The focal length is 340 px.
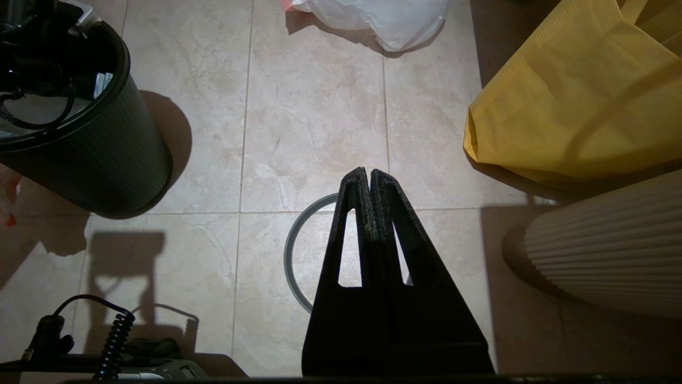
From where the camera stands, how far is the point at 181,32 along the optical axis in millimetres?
780

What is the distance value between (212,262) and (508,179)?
24.38 inches

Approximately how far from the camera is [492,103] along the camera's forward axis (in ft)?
1.997

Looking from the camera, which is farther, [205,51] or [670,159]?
[205,51]

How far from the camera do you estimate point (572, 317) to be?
0.631m

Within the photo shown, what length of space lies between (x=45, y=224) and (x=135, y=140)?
13.82 inches

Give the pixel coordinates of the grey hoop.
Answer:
(293, 250)

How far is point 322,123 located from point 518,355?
0.590 meters

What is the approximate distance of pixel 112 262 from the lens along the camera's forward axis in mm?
670

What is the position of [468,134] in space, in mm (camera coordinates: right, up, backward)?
(261, 124, -706)

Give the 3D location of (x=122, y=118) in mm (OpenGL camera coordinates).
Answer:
(-319, 109, -488)

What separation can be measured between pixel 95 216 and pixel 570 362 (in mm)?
964

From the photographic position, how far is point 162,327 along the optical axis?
0.639 metres

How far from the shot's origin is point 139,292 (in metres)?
0.656

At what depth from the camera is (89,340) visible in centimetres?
63.5

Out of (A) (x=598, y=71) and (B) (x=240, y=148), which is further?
(B) (x=240, y=148)

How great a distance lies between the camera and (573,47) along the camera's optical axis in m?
0.437

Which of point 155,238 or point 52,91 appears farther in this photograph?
point 155,238
